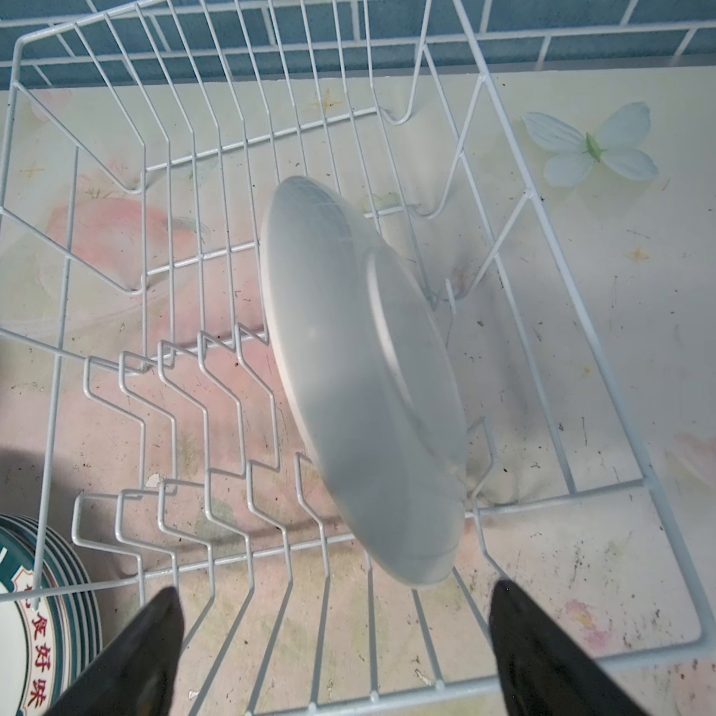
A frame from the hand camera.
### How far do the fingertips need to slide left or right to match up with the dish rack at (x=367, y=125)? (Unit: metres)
Estimate: 0.041 m right.

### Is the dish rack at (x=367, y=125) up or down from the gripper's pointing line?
It's up in the gripper's frame.

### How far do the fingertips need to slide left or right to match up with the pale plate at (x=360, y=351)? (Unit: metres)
Estimate: 0.011 m right.

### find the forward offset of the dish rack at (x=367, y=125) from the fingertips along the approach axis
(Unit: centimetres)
Looks like 39.4 cm.

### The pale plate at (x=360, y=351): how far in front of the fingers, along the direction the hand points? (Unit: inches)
Approx. 2.2 in.

